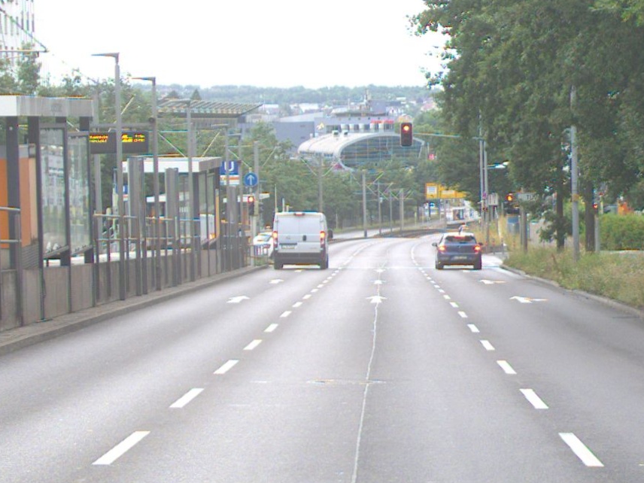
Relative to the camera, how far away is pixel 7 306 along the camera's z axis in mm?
35504

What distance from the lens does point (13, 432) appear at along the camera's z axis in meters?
20.1

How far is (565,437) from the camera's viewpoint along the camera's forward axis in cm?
1996

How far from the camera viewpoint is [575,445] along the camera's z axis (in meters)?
19.2

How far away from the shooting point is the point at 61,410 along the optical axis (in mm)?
22826

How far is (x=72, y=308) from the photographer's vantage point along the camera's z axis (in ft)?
138
